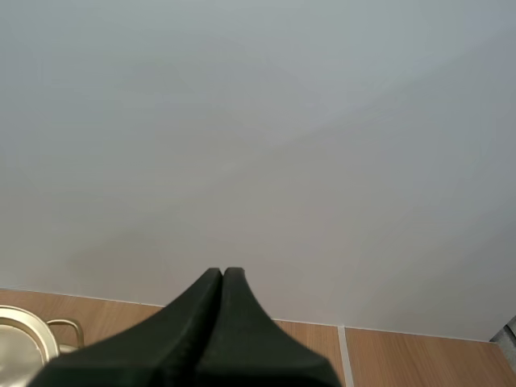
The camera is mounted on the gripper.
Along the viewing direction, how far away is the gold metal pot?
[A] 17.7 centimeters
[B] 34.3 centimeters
[B]
